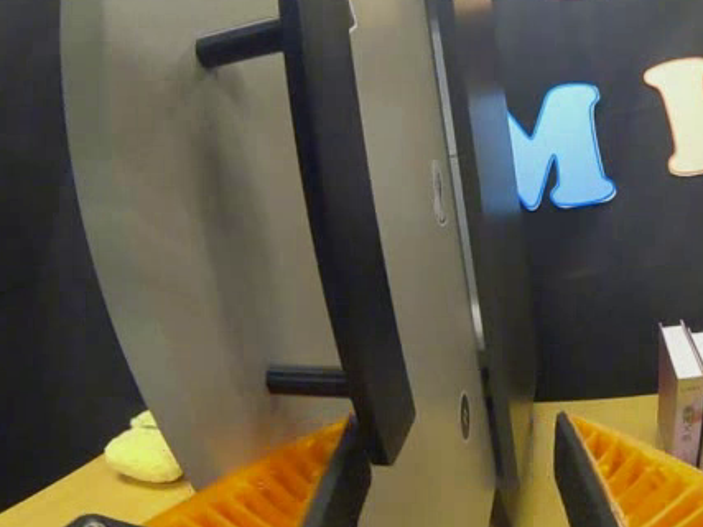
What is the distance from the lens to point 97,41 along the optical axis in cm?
10.4

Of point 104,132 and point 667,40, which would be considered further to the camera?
point 667,40

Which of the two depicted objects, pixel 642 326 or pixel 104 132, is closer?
pixel 104 132

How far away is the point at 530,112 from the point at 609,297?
0.468 m

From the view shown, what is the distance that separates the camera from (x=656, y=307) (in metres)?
0.992

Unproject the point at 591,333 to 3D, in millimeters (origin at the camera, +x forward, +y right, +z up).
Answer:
(1046, 493, -181)

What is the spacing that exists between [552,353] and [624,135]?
54.6cm

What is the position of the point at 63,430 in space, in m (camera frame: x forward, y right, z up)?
(1.065, -0.683, -0.454)

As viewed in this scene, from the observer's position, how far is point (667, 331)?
543mm

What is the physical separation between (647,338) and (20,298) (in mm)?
1361

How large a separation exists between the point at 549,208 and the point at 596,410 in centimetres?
47.7

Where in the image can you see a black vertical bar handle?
(343, 206)

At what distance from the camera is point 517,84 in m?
0.985

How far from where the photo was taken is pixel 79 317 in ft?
3.771

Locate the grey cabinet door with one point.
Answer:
(224, 124)

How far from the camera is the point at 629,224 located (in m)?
0.979

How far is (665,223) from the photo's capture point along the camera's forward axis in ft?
3.126

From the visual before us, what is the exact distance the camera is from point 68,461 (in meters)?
1.052
